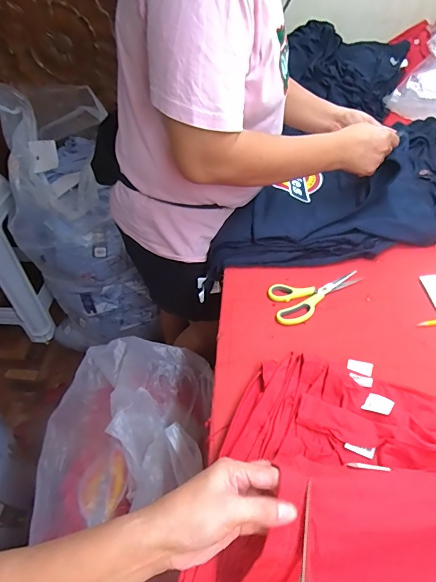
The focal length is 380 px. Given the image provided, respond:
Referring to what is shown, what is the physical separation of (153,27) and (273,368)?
0.498 m

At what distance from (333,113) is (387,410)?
602mm

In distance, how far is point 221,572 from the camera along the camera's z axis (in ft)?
1.271

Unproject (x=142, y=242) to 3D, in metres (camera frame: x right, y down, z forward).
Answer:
(-0.166, -0.105, 0.834)

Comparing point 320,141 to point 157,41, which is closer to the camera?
point 157,41

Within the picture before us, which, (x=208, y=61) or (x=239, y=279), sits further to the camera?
(x=239, y=279)

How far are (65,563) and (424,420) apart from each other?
0.413 metres

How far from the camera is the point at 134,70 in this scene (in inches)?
23.33

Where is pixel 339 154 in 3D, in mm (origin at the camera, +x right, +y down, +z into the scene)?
(214, -239, 670)

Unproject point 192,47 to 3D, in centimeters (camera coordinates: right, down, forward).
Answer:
(-3.4, -31.9, 49.8)

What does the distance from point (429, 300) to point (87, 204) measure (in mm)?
967

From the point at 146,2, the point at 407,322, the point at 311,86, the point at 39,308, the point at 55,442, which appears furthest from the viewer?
the point at 39,308

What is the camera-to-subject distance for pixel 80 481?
79.9cm

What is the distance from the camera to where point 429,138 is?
0.950 metres

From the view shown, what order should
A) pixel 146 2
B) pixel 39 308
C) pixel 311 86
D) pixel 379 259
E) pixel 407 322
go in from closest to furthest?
pixel 146 2, pixel 407 322, pixel 379 259, pixel 311 86, pixel 39 308

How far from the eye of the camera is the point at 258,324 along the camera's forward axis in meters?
0.637

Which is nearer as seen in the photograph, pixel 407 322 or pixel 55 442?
pixel 407 322

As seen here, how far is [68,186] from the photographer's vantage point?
130.8 cm

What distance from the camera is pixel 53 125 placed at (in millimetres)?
1268

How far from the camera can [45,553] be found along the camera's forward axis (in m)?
0.301

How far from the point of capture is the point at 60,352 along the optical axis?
1666 millimetres

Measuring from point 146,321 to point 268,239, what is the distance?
0.901m

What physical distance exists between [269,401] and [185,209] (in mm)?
420
